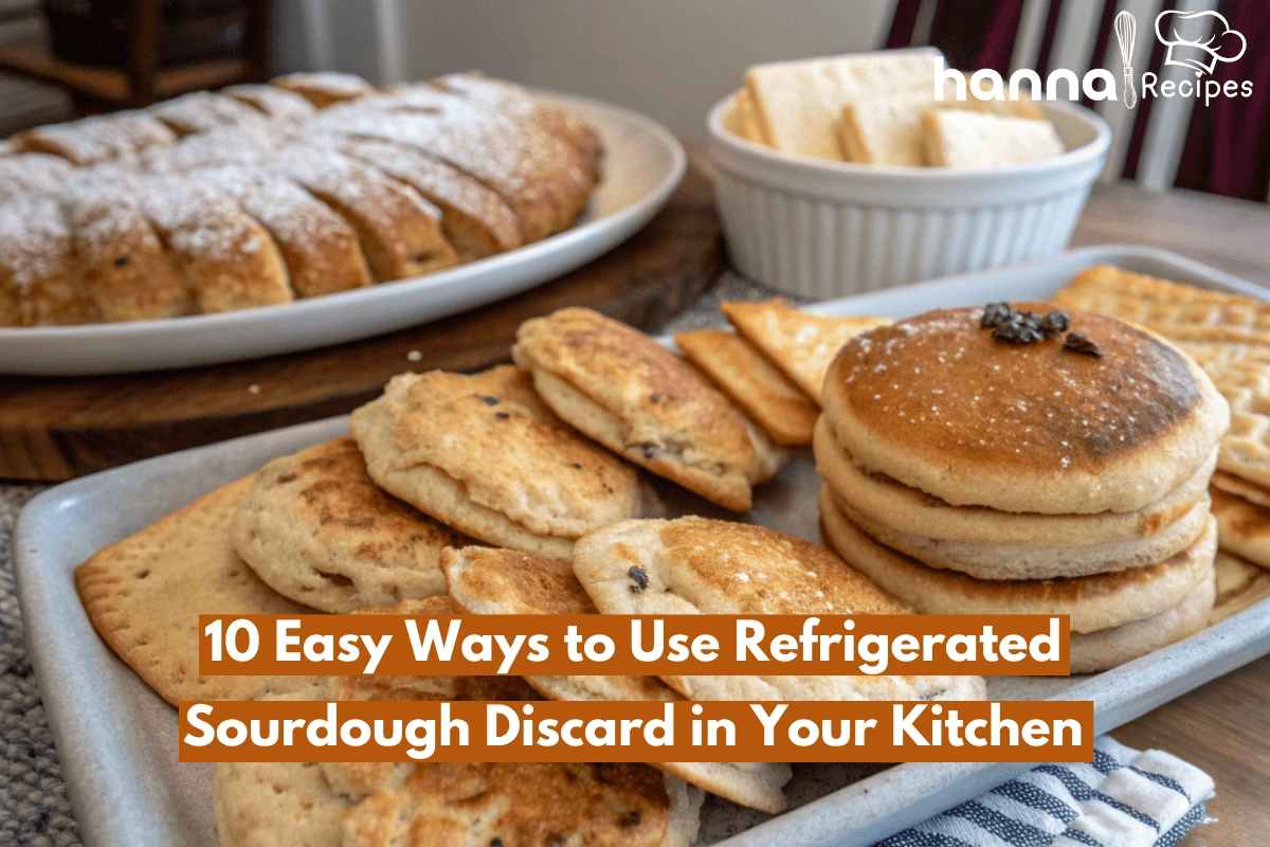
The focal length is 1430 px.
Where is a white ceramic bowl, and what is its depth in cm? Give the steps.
Pixel: (895, 210)
Edges: (724, 221), (1086, 195)
Span in the image = √((1086 - 724)² + (221 - 195)²) = 363 px
Actual span ≈ 12.8 cm
Distance from the camera = focal length × actual span / span in the image = 1430 × 12.8 / 363 = 50.4 cm
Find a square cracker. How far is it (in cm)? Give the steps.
Pixel: (177, 593)
Edges: (151, 687), (212, 491)
Span in the image = √((212 - 151)² + (687 - 491)²) = 205 px
Actual span ≈ 4.6 cm
Distance from the camera = focal length × actual span / span in the image = 1430 × 4.6 / 205 = 32.1 cm
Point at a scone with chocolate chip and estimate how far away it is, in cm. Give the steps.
Pixel: (491, 460)
Edges: (355, 412), (631, 516)
Span in the image = √((631 - 355)² + (516 - 412)²) = 295 px
Actual span ≈ 6.9 cm
Distance from the camera = focal length × actual span / span in the image = 1430 × 6.9 / 295 = 33.4 cm
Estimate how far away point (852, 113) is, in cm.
51.3
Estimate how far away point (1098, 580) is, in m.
0.309
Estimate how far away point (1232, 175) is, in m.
0.690
